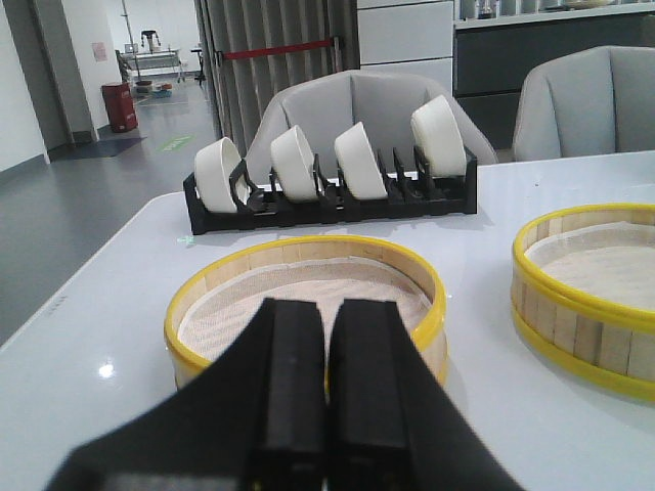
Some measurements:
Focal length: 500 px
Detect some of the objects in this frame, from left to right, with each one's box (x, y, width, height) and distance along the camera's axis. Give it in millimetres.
1. round yellow-rimmed tray: [165, 235, 282, 152], 461 mm
2. black dish rack: [183, 146, 295, 89], 721 mm
3. white cup: [194, 137, 56, 76], 697 mm
4. gray chair: [246, 71, 251, 112], 1039 mm
5. white cup: [270, 125, 48, 78], 698 mm
6. white cup: [335, 122, 53, 78], 680 mm
7. white cup: [410, 95, 57, 82], 680 mm
8. round yellow-rimmed tray: [511, 204, 144, 197], 359 mm
9. gray chair: [513, 46, 142, 116], 1044 mm

